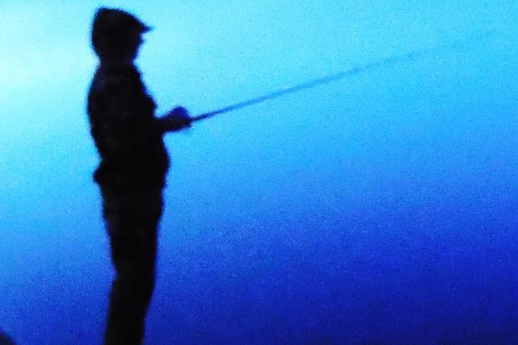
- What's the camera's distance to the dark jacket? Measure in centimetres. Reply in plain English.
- The range from the camera to the dark jacket is 424 cm.
